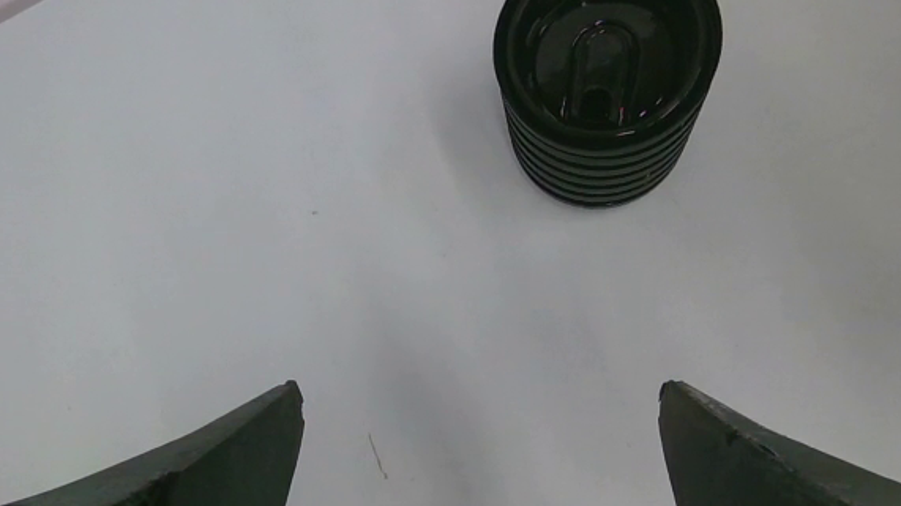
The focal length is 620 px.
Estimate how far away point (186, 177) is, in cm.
38.7
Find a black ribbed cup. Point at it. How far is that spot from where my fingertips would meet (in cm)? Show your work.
Where the fingertips would meet: pixel (477, 399), depth ≈ 14.9 cm
Black ribbed cup: pixel (608, 38), depth ≈ 26.7 cm
Forward = object depth - fingertip depth = 26.7 - 14.9 = 11.8 cm
Right of the fingertips ≈ 5.5 cm
Down from the fingertips ≈ -14.3 cm
Straight-line distance = √(forward² + right² + down²) = √(11.8² + 5.5² + (-14.3)²) = 19.3 cm
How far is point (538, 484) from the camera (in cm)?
31.5
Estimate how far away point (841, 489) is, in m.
0.082
